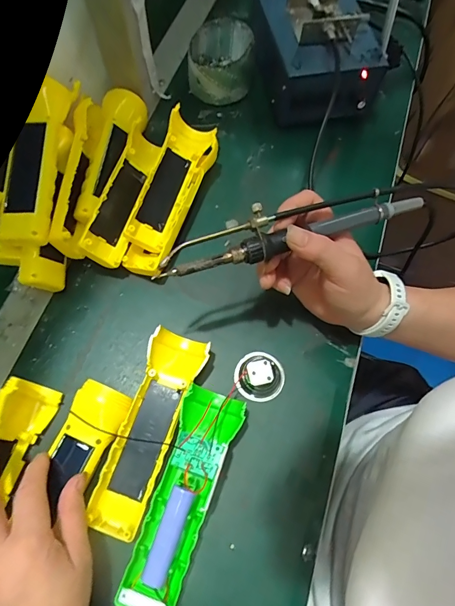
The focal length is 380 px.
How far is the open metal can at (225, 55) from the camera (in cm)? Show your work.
Edge pixels: (224, 16), (224, 105)
Actual span across the view ~ 11.0 cm
Span in pixels = 105 - 16 = 89 px
Depth = focal length * actual span / span in pixels = 380 * 11.0 / 89 = 47.0 cm
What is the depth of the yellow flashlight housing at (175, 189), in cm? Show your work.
Edge pixels: (196, 129), (140, 275)
Actual span across the view ~ 16.5 cm
Span in pixels = sqrt((196 - 140)**2 + (275 - 129)**2) = 156 px
Depth = focal length * actual span / span in pixels = 380 * 16.5 / 156 = 40.2 cm
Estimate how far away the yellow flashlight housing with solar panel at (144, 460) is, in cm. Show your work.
Edge pixels: (185, 337), (109, 537)
Actual span across the view ~ 18.0 cm
Span in pixels = sqrt((185 - 109)**2 + (537 - 337)**2) = 214 px
Depth = focal length * actual span / span in pixels = 380 * 18.0 / 214 = 32.0 cm
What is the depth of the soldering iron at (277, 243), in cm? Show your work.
Edge pixels: (180, 276), (415, 197)
Actual span across the view ~ 18.9 cm
Span in pixels = sqrt((415 - 180)**2 + (276 - 197)**2) = 248 px
Depth = focal length * actual span / span in pixels = 380 * 18.9 / 248 = 29.0 cm
